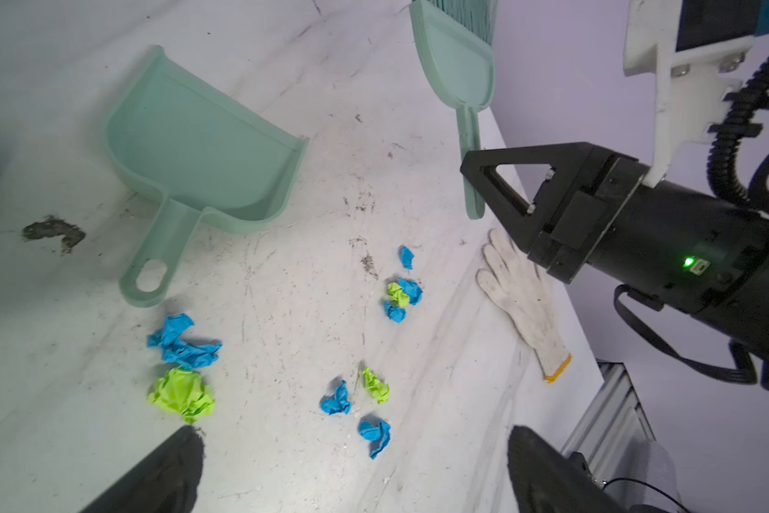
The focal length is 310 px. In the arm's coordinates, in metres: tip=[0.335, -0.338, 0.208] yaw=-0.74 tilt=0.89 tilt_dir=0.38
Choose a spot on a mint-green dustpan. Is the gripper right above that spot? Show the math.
Mint-green dustpan: pixel (203, 156)
Where the gripper would land: (247, 403)
Gap right in the picture ≈ -0.058 m
Gap up in the picture ≈ 0.195 m
Picture right, in the arm's axes = (cos(yaw), sin(yaw)) = (cos(-0.74), sin(-0.74)) = (0.738, -0.674)
Picture up, in the arm's axes = (-sin(yaw), cos(yaw)) = (0.674, 0.738)
Move = gap right × picture right + gap up × picture up = -0.058 × (0.738, -0.674) + 0.195 × (0.674, 0.738) = (0.089, 0.183) m
Goal = tip + move = (0.335, -0.338) + (0.089, 0.183) = (0.424, -0.155) m
Distance to move = √(0.089² + 0.183²) = 0.203 m
Lined up (within 0.02 m)? 0.203 ≥ 0.02, so no
